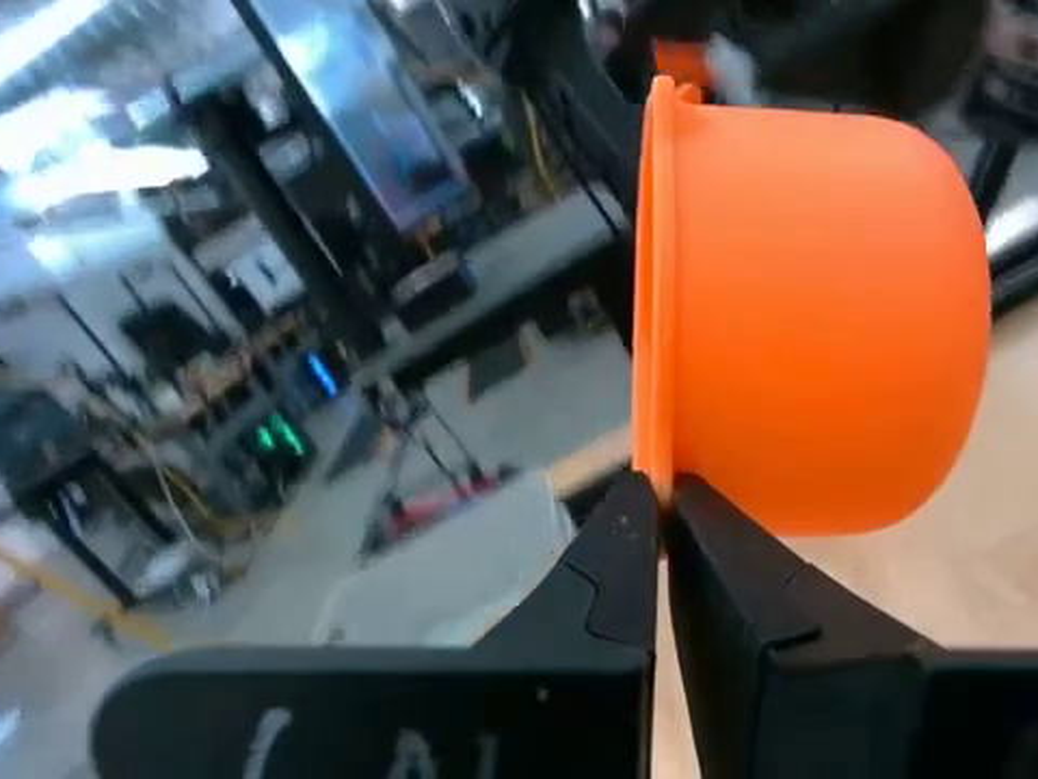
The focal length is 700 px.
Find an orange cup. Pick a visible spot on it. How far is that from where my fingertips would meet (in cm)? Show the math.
Where the fingertips would meet: pixel (658, 518), depth ≈ 11.0 cm
Orange cup: pixel (816, 280), depth ≈ 10.7 cm
Ahead = object depth - fingertip depth = 10.7 - 11.0 = -0.3 cm
Right of the fingertips ≈ 2.4 cm
Down from the fingertips ≈ -3.7 cm
Total distance = √(ahead² + right² + down²) = √((-0.3)² + 2.4² + (-3.7)²) = 4.4 cm
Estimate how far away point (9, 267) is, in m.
3.885
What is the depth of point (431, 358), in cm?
92.8
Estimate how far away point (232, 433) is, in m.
4.419
